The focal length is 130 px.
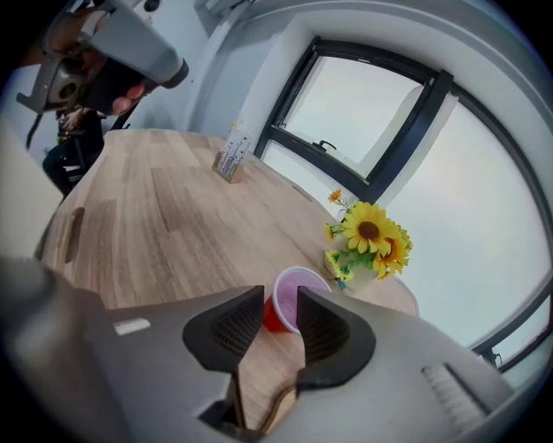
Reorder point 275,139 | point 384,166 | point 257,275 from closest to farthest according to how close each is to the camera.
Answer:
1. point 257,275
2. point 384,166
3. point 275,139

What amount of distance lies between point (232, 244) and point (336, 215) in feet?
2.520

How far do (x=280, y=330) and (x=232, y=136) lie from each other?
1.549 feet

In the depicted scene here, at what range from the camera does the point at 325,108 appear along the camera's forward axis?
2.360ft

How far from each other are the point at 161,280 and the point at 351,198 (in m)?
0.870

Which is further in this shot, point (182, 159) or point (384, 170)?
point (384, 170)

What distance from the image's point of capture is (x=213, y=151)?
0.529 metres

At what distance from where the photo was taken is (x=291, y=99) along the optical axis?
800mm

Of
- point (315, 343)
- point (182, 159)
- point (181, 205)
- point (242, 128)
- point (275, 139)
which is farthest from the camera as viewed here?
point (275, 139)

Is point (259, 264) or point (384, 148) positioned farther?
point (384, 148)

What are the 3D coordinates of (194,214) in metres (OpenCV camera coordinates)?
(-0.158, -0.013, 0.237)

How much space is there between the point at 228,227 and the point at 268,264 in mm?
105

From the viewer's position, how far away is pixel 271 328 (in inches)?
5.53

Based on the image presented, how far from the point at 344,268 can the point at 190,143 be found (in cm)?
72.1

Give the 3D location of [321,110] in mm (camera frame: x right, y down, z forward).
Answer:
(305, -774, 742)

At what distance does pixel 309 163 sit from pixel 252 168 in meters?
0.487

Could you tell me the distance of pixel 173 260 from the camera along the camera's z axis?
6.25 inches

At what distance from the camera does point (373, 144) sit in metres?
0.610

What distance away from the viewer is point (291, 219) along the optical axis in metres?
0.375

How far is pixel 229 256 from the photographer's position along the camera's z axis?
208 millimetres

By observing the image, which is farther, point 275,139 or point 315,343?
point 275,139

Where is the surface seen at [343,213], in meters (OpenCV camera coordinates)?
(0.416, -0.047, 0.778)

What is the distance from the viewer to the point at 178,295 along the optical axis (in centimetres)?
13.2
